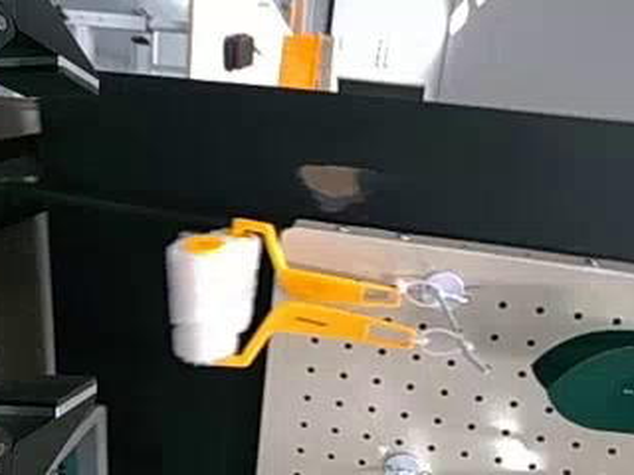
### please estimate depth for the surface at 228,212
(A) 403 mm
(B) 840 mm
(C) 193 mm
A

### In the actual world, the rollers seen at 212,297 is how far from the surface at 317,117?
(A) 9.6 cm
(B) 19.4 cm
B

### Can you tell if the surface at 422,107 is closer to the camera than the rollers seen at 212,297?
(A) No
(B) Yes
A

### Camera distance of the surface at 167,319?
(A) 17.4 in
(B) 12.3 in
A

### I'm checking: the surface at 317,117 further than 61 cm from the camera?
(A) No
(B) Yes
A

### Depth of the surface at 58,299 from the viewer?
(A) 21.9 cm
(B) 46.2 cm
B

